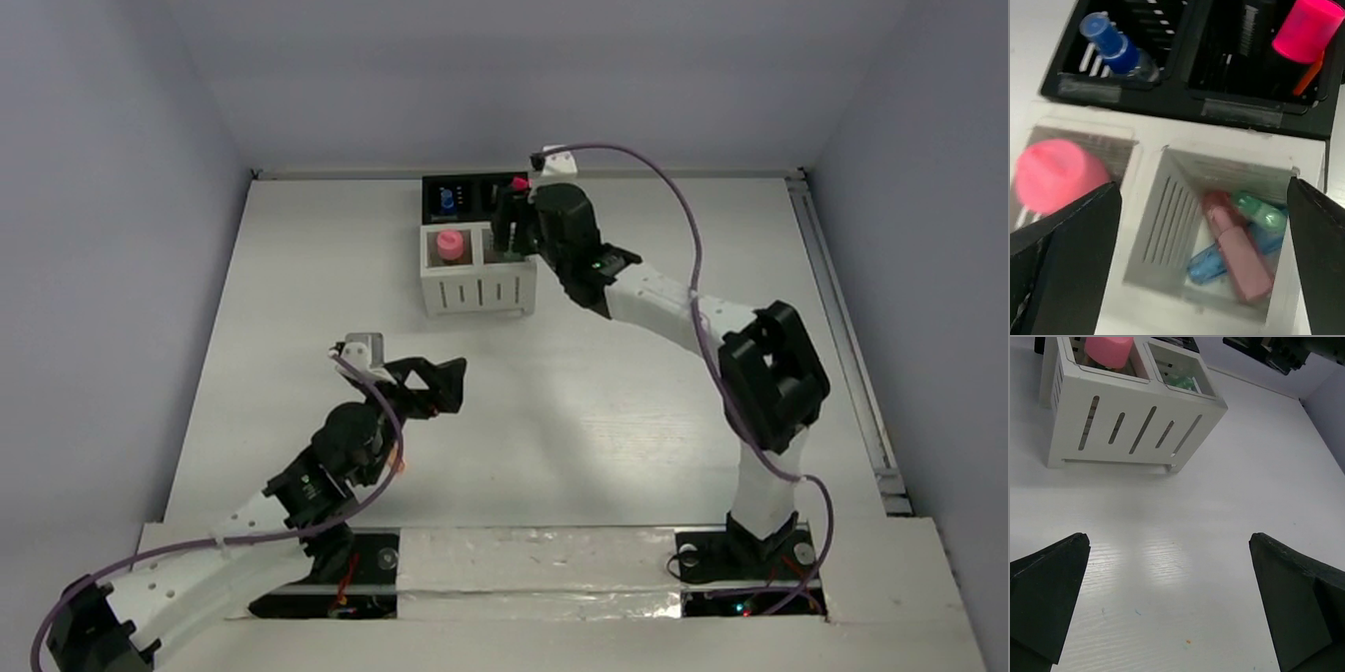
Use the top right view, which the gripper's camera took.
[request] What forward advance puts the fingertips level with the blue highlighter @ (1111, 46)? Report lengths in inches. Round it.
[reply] 5 inches
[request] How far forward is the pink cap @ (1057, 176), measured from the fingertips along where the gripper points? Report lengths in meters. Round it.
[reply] 0.03 meters
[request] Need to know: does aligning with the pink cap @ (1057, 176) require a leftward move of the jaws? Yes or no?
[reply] yes
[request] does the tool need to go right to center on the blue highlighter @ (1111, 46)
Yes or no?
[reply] no
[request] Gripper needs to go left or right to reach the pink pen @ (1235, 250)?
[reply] right
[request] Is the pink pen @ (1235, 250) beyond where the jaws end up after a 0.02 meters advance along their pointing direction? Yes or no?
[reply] yes
